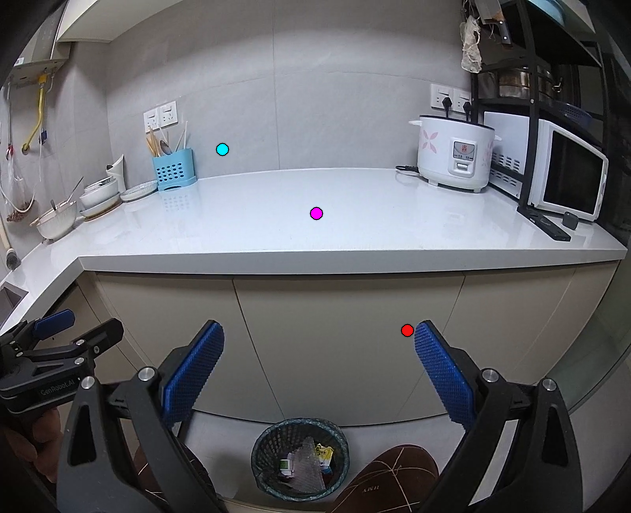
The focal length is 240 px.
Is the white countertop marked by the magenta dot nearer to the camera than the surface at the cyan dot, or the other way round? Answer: the white countertop marked by the magenta dot
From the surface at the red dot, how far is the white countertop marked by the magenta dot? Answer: 0.277 m
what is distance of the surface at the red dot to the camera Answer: 0.427 m
